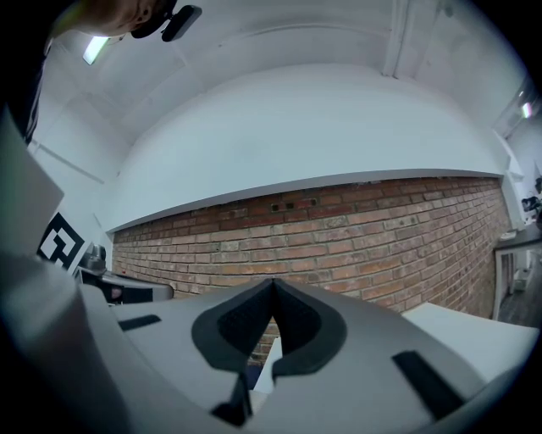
which nearer the surface at (181,175) or the surface at (257,173): The surface at (257,173).
the surface at (371,212) camera depth: 54.2 cm.
farther from viewpoint the surface at (255,123) vs the surface at (299,241): The surface at (255,123).
the surface at (389,203) depth: 52.9 cm.
the surface at (184,131) distance to camera: 87.1 cm.
the surface at (389,203) → the surface at (184,131) length: 159.3 cm.
